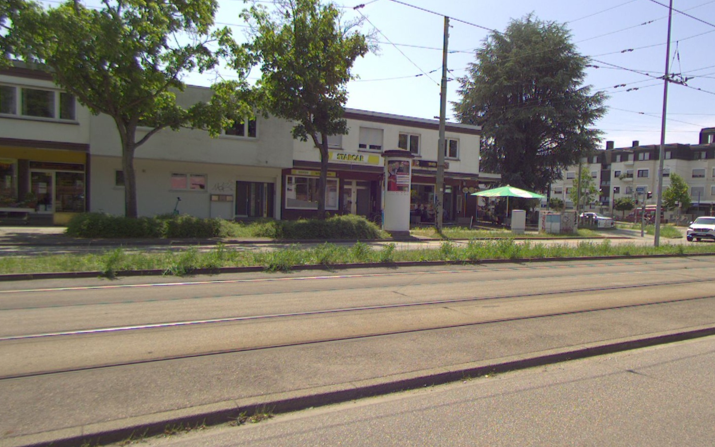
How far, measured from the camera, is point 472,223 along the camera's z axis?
110ft

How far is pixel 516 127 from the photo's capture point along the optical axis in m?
43.3

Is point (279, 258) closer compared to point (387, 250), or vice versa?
point (279, 258)

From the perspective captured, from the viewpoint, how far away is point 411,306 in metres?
7.43

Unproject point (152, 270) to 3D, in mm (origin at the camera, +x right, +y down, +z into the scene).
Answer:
(-3875, 866, 9802)

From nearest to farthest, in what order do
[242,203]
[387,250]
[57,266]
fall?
[57,266]
[387,250]
[242,203]

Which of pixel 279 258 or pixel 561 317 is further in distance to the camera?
pixel 279 258

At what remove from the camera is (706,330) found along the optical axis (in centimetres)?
678

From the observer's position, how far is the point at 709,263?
14565 mm

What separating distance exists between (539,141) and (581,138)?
376 centimetres

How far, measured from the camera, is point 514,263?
13.1 m

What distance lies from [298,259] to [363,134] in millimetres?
21138

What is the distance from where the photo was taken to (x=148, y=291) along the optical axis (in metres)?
8.16

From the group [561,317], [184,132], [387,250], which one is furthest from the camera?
[184,132]

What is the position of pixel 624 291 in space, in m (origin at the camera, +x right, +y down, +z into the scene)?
(5.06, 1.24, 9.20)

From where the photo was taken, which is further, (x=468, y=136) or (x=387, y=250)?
(x=468, y=136)

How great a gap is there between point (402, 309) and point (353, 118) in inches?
978

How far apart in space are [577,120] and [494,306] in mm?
47443

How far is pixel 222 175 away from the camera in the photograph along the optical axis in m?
29.5

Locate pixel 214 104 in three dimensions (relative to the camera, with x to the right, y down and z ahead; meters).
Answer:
(-5.24, -4.22, 18.90)

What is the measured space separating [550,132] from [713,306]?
38.2 meters

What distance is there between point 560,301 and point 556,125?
4201cm

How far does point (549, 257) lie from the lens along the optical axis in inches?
583
